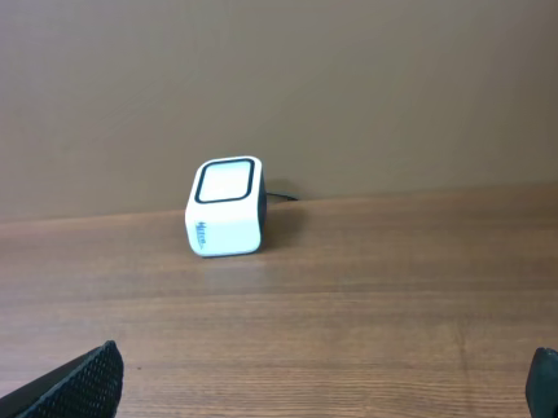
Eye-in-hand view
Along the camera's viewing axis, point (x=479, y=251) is 0.440 m out.
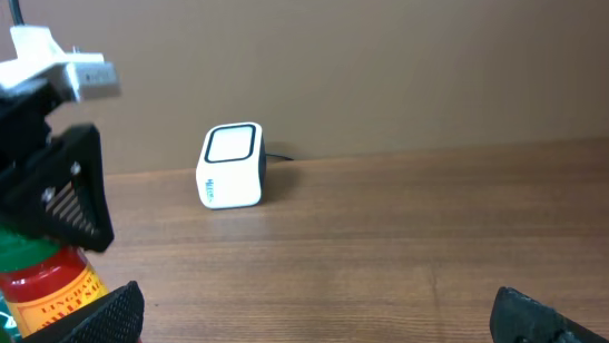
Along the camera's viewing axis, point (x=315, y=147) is 0.631 m out.
